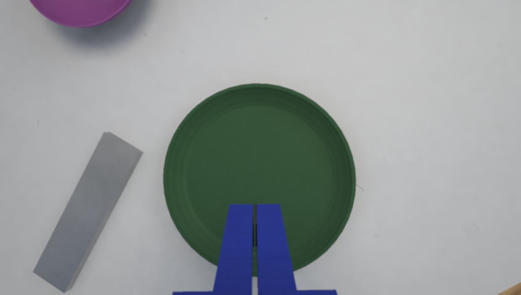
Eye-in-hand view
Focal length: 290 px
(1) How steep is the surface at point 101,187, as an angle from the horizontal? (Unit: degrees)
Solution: Approx. 0 deg
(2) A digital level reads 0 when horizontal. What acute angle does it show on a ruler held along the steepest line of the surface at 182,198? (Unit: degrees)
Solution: Approx. 34 deg
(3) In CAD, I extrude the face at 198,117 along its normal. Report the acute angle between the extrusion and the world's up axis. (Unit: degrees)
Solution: Approx. 40 deg
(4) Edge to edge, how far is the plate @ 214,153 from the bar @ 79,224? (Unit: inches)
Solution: Approx. 0.9 inches
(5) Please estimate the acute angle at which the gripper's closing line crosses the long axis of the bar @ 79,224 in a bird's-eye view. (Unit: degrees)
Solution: Approx. 60 deg
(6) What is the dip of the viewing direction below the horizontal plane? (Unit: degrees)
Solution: Approx. 83 deg
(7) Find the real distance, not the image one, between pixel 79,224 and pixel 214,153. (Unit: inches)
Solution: Approx. 4.6 inches
